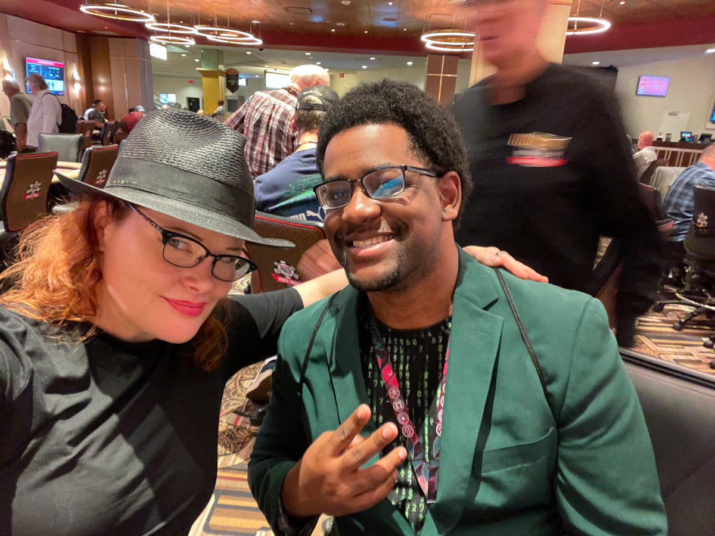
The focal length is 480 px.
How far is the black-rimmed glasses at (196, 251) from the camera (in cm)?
57.3
